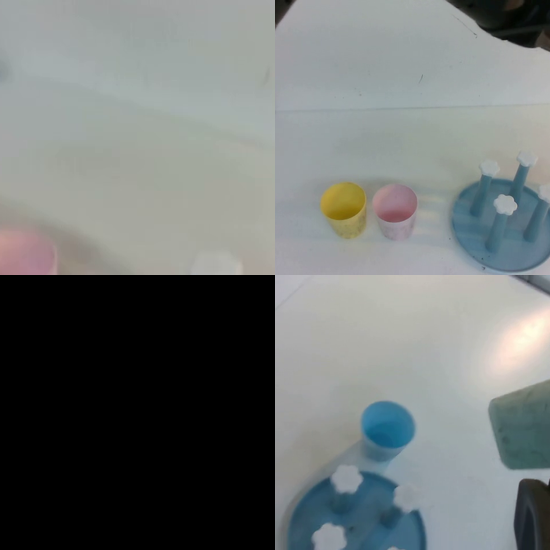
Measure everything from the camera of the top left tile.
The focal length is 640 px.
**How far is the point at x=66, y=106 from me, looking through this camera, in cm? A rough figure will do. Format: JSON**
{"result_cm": 75}

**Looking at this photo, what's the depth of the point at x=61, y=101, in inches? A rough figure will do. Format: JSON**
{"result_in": 30}

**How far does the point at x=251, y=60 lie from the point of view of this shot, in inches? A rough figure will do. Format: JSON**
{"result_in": 25}

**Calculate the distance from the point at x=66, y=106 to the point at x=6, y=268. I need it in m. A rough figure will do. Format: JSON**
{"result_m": 0.29}

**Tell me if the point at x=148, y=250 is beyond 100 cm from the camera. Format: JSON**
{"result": false}

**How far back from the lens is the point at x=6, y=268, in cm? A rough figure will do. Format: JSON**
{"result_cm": 50}

